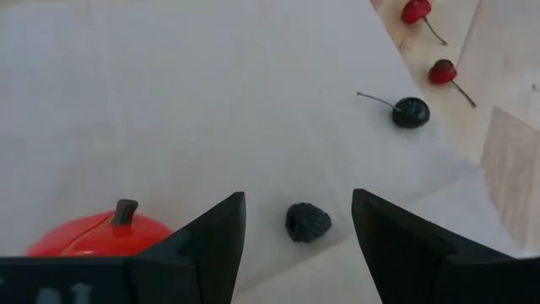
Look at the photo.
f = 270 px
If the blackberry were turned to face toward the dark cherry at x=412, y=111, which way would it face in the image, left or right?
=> right
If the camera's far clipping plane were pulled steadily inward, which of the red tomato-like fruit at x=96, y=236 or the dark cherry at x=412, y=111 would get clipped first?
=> the dark cherry
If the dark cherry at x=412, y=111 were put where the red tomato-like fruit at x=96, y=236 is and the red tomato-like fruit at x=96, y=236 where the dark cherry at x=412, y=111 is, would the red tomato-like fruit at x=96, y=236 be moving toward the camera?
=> no
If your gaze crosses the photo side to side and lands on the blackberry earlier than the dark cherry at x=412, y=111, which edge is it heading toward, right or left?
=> right
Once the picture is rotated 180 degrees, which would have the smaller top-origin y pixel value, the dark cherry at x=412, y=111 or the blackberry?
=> the blackberry
